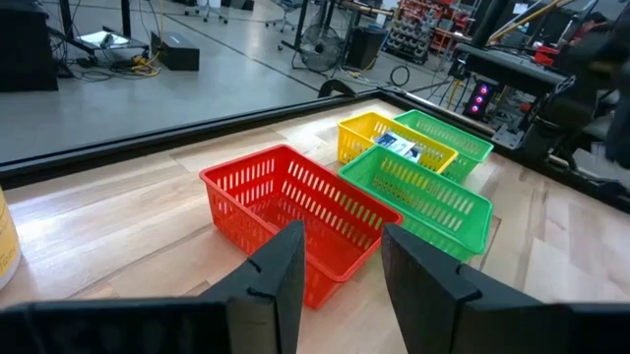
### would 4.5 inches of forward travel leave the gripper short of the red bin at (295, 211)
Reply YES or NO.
YES

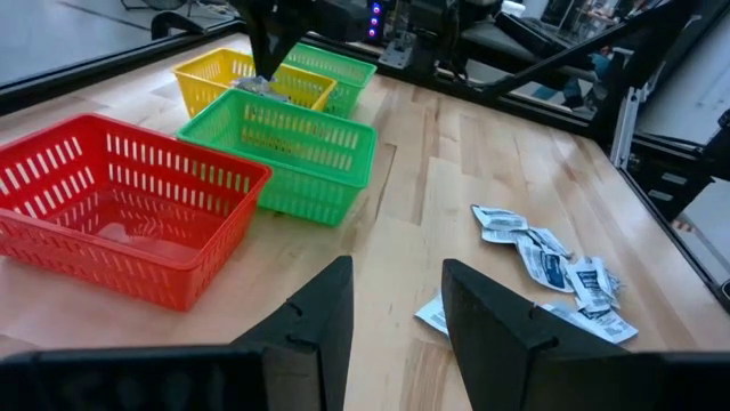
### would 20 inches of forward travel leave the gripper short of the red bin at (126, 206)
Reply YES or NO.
NO

